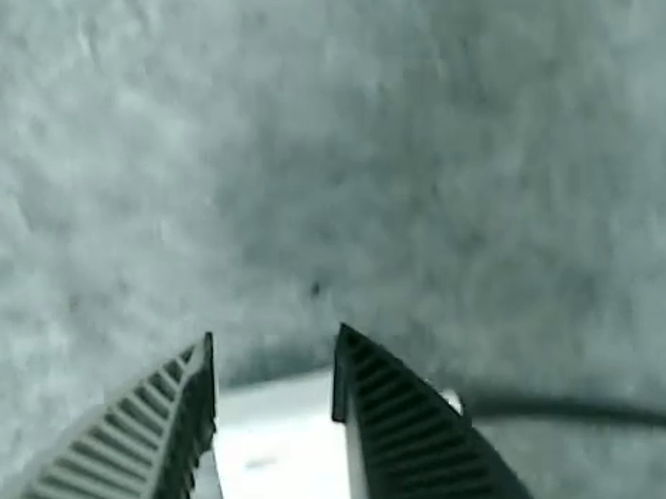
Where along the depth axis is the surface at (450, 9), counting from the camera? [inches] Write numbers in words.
five inches
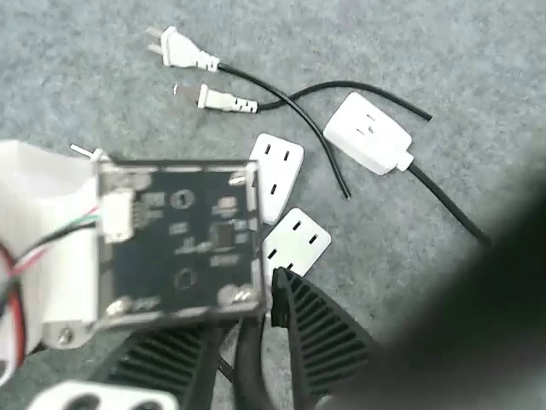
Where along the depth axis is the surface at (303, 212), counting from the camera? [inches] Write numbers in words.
ten inches
